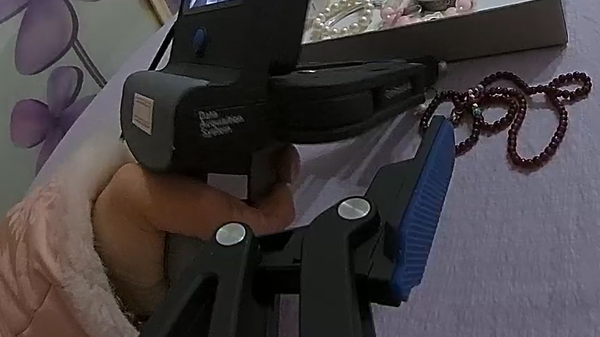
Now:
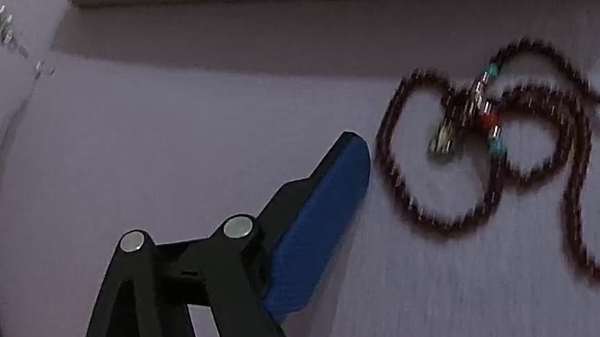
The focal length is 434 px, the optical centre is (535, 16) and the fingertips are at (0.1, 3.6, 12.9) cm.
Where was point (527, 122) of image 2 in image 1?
[496, 105]
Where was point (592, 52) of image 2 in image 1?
[534, 74]
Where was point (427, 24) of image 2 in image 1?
[450, 72]
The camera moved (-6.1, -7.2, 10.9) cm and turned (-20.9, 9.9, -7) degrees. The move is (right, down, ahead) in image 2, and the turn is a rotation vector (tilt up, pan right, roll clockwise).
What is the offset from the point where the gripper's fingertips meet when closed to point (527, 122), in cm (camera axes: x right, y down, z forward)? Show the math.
Match in image 1: (496, 105)
Lens distortion: small
With the camera's turn undone = (496, 105) rotated by (20.9, -9.9, 7) degrees = (417, -65)
Disparity in y = -65 - 122 = -187 px
Pixels from centre = -65 - 16 = -81 px
Depth = (focal length * move down - pixels from centre * move ahead) / disparity = (434 * (-7.2) - (-81) * 10.9) / (-187) = (-3124.8 - (-882.9)) / (-187) = -2241.9 / (-187) = 12.0 cm
Right of the camera = (x - centre x) * depth / focal length = (527 - 535) * 12.0 / 434 = -0.2 cm
Down from the camera = (y - centre y) * depth / focal length = (122 - 16) * 12.0 / 434 = 2.9 cm
From the fingertips = (right, down, depth) - fingertips = (-0.2, 2.9, 12.0) - (0.1, 3.6, 12.9) = (-0.3, -0.7, -0.9) cm
Between the fingers? yes
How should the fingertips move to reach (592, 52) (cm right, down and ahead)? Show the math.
Match in image 1: (534, 74)
Lens distortion: small
With the camera's turn undone = (534, 74) rotated by (20.9, -9.9, 7) degrees = (459, -92)
Disparity in y = -92 - 52 = -144 px
Pixels from centre = -92 - 16 = -108 px
Depth = (focal length * move down - pixels from centre * move ahead) / disparity = (434 * (-7.2) - (-108) * 10.9) / (-144) = (-3124.8 - (-1177.2)) / (-144) = -1947.6 / (-144) = 13.5 cm
Right of the camera = (x - centre x) * depth / focal length = (592 - 535) * 13.5 / 434 = 1.8 cm
Down from the camera = (y - centre y) * depth / focal length = (52 - 16) * 13.5 / 434 = 1.1 cm
From the fingertips = (right, down, depth) - fingertips = (1.8, 1.1, 13.5) - (0.1, 3.6, 12.9) = (1.7, -2.5, 0.6) cm
Between the fingers? no
